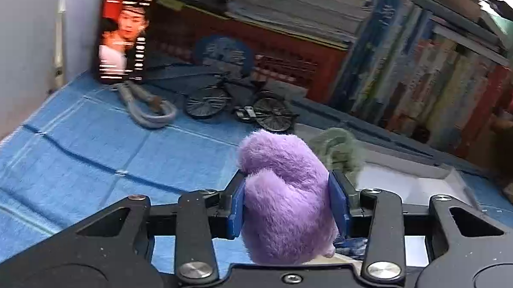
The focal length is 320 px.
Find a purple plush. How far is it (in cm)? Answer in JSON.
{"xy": [290, 227], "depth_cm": 11.8}
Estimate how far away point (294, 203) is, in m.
0.123
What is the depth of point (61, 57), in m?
0.367
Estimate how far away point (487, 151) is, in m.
0.627
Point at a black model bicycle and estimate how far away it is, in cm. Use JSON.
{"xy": [266, 109], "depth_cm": 51.4}
